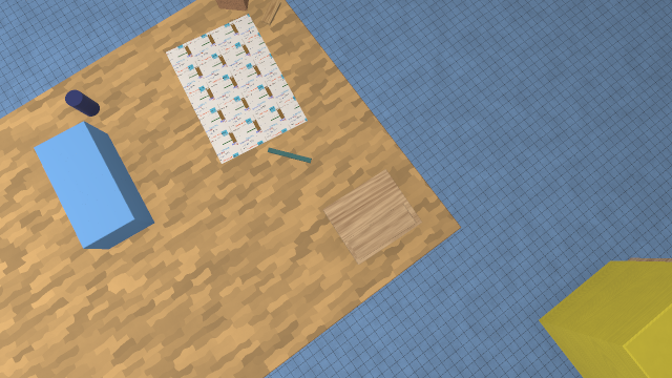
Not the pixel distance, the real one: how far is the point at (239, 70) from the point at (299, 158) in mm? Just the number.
247

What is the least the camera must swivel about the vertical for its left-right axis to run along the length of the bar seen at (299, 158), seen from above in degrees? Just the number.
15

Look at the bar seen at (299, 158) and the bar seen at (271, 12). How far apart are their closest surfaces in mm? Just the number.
294

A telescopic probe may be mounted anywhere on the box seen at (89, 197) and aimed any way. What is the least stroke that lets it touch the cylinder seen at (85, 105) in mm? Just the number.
54

